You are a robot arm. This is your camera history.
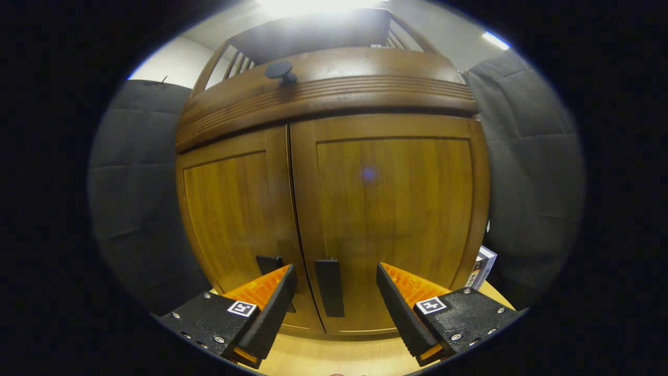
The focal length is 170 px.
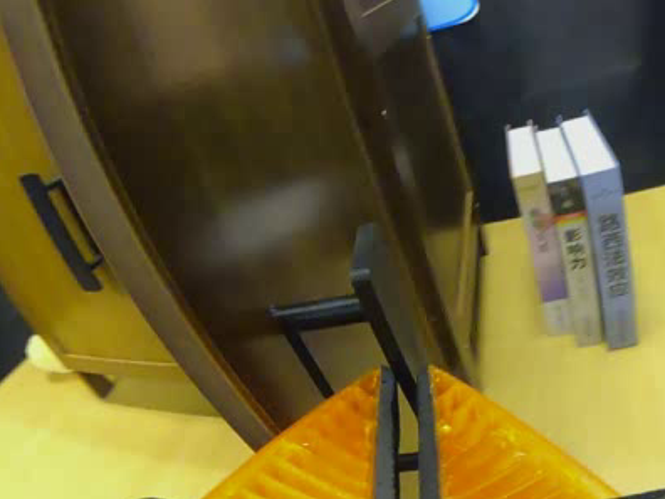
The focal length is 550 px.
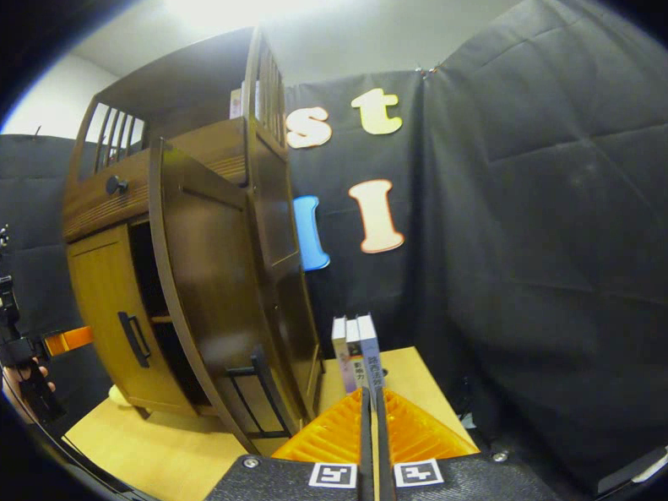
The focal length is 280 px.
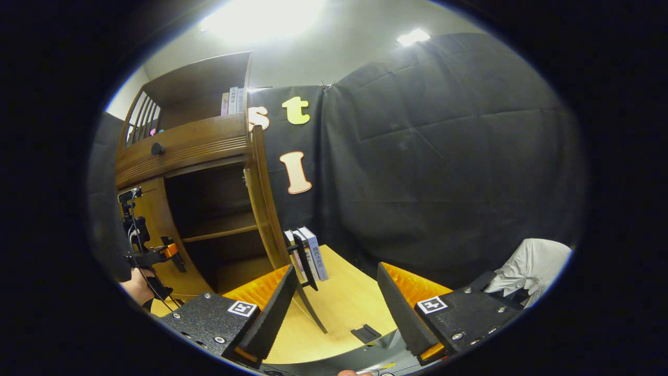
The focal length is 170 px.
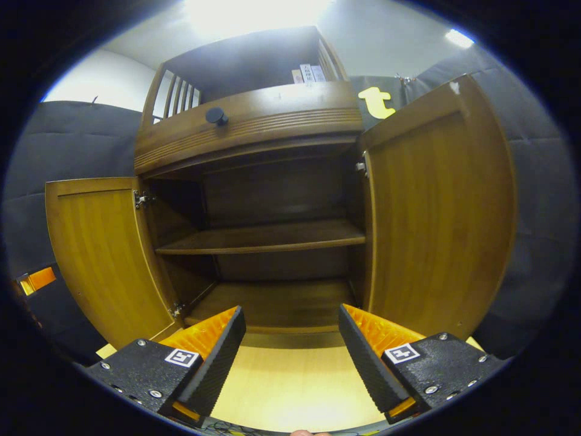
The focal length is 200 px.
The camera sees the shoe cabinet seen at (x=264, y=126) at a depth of 330 mm.
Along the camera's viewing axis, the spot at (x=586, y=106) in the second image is 879 mm out.
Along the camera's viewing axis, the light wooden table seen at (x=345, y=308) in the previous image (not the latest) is 441 mm out.
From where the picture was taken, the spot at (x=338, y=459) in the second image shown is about 109 mm away.
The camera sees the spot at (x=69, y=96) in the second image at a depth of 111 mm.
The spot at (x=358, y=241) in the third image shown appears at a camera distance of 1054 mm.
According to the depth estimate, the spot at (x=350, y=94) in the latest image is 303 mm from the camera.
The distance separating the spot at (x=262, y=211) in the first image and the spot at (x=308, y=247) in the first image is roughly 80 mm.
